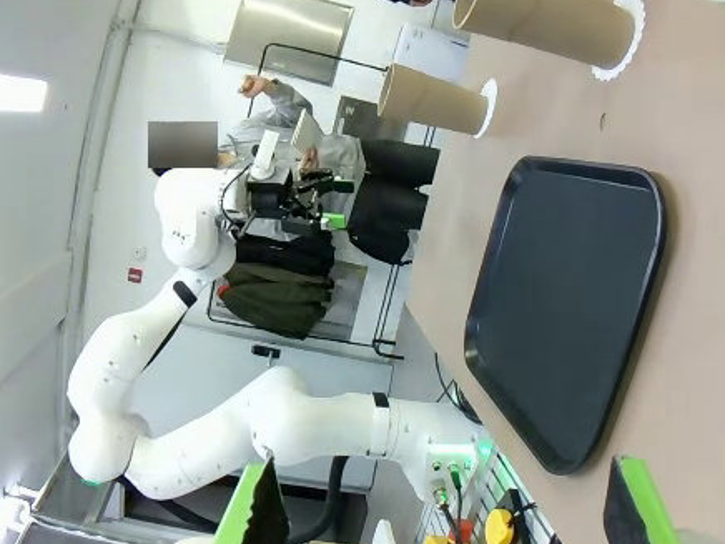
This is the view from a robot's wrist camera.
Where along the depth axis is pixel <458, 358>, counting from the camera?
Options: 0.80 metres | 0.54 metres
0.80 metres
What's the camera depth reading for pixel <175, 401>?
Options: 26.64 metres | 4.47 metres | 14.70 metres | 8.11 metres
4.47 metres
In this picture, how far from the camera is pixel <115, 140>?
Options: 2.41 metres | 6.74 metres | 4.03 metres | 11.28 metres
4.03 metres
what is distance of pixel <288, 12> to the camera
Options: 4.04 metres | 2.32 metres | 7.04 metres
4.04 metres
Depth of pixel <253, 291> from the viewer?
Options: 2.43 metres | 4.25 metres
4.25 metres
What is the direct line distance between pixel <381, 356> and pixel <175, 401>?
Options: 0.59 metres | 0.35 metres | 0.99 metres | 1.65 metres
1.65 metres
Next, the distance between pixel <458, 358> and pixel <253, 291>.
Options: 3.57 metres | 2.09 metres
3.57 metres
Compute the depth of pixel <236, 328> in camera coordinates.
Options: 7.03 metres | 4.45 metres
4.45 metres
